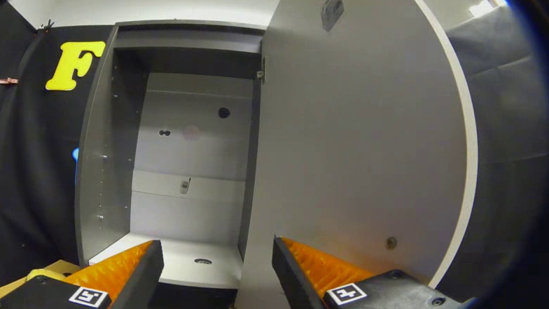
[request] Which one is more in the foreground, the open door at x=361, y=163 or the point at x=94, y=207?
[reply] open door at x=361, y=163
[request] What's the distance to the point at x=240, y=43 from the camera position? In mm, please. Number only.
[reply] 427
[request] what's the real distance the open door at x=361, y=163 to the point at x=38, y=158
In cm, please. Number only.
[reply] 100.2
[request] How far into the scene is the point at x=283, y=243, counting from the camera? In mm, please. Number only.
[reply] 140
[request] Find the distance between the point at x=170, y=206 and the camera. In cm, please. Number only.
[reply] 63.2
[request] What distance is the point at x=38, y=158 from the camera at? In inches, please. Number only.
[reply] 19.6
